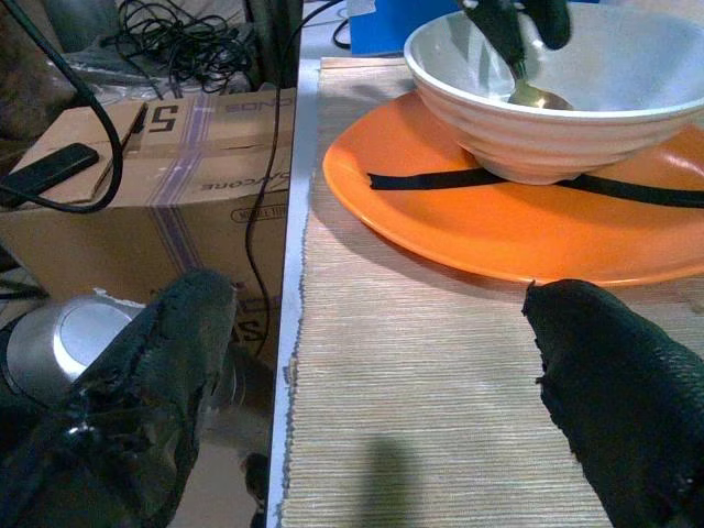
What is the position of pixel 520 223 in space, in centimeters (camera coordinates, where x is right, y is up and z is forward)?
(8.7, 1.8, 22.6)

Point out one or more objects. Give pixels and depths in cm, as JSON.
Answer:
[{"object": "cardboard box", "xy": [165, 142], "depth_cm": 71.2}]

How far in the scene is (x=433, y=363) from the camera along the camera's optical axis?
173mm

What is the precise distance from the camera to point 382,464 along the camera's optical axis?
0.147 meters

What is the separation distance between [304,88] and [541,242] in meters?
0.257

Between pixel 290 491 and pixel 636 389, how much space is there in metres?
0.114

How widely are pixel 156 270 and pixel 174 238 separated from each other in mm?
76

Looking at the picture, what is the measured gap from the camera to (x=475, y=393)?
0.163 meters

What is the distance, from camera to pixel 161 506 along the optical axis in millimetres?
65

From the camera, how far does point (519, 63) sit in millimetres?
259

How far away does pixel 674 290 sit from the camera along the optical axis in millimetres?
189

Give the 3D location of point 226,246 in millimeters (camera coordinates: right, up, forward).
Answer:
(-179, 18, 633)

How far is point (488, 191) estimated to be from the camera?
0.247 meters

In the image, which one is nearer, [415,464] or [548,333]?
[548,333]

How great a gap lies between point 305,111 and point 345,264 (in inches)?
7.21

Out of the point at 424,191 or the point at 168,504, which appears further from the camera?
the point at 424,191

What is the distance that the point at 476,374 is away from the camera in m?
0.168

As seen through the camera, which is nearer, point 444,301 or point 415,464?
point 415,464
